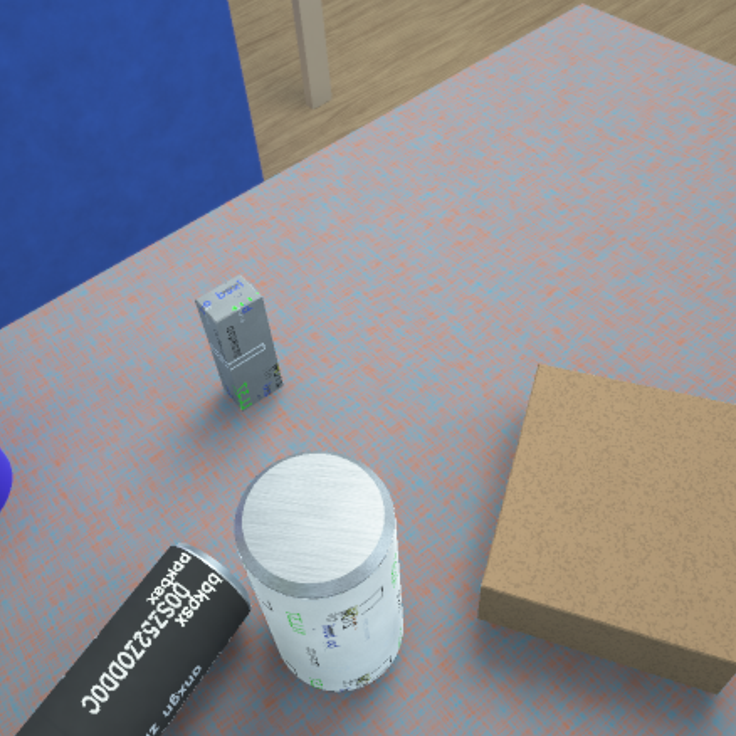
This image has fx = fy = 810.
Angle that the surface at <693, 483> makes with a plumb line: 90°
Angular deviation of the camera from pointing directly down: 38°
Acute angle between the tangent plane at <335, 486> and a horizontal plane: 0°
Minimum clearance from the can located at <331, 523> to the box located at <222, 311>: 4.7 inches
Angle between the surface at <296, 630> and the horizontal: 90°
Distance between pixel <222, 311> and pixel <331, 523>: 6.7 inches
